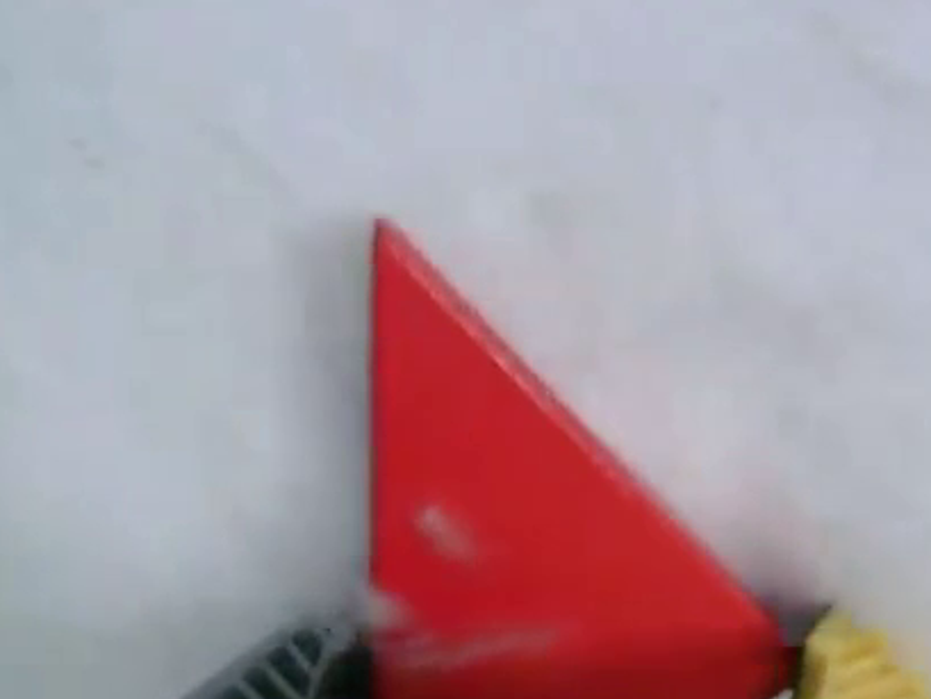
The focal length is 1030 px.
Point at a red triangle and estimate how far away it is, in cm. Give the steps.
Position in the image: (570, 650)
Opposite edges: (395, 605), (754, 603)
Size in pixels = √((754 − 395)² + (605 − 603)²) = 359 px
True size ≈ 3.8 cm
Depth = focal length × true size / size in pixels = 1030 × 3.8 / 359 = 10.9 cm
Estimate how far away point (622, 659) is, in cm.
11.1
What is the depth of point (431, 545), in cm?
10.8
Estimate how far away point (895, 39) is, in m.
0.091
